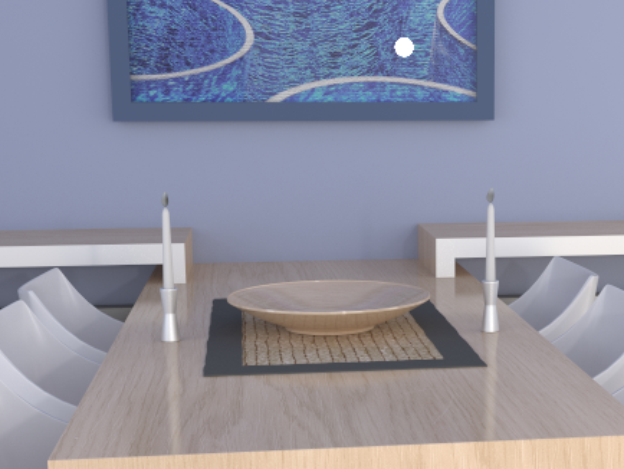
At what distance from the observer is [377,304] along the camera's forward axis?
3241 mm

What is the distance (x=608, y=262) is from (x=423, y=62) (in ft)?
3.17

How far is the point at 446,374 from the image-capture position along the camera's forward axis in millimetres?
2601

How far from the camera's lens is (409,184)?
439cm

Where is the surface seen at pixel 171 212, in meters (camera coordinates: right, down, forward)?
(-0.46, -0.07, 4.37)

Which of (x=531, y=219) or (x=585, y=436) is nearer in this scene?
(x=585, y=436)

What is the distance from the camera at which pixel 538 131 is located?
4394 mm

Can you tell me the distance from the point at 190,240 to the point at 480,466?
2.31 metres

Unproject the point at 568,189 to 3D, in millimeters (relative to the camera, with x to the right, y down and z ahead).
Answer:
(896, -161, 4419)

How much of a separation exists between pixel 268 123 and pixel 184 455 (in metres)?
2.39

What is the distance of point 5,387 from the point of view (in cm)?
265

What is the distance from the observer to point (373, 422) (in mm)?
2241

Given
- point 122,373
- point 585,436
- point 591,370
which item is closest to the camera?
point 585,436

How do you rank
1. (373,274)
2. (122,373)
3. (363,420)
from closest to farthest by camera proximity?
(363,420) < (122,373) < (373,274)

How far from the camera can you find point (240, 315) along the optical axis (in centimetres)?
333

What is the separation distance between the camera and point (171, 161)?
4.35 m

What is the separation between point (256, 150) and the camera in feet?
14.3

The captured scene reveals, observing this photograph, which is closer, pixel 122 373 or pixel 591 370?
pixel 122 373

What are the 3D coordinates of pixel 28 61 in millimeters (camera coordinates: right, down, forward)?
(-904, -552, 4301)

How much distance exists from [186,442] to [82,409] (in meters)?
0.33

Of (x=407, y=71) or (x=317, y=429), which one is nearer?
(x=317, y=429)

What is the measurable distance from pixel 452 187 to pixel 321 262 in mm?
521

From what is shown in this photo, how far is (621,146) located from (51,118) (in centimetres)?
193
